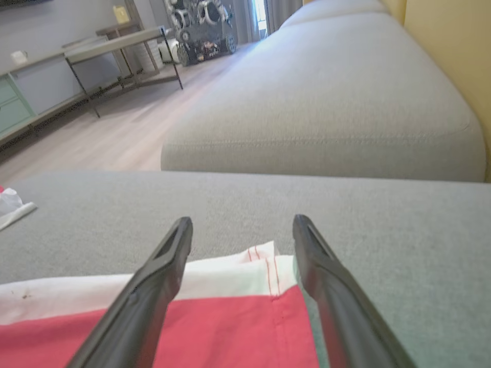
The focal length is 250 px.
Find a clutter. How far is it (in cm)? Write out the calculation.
Position in the image: (202, 26)
Edge pixels: (175, 33), (231, 21)
Size in the image = √((231 - 175)² + (33 - 21)²) = 57 px
Actual size ≈ 67.0 cm
Distance = focal length × actual size / size in the image = 250 × 67.0 / 57 = 293.9 cm
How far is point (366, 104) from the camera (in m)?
0.392
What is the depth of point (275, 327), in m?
0.123
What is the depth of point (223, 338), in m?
0.127
